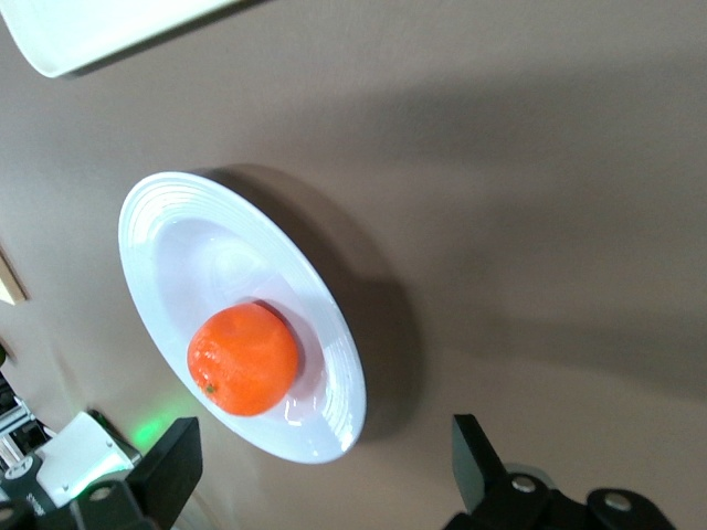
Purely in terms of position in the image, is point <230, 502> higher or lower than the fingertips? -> Lower.
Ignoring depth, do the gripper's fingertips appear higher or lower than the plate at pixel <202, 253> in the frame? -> Lower.
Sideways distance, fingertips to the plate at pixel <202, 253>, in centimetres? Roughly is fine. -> 10 to the left
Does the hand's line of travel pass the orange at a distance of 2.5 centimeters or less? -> No.
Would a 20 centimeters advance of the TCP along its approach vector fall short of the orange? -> No.
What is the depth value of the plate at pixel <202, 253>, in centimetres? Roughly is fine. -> 30
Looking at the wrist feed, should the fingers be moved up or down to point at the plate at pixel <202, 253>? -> up
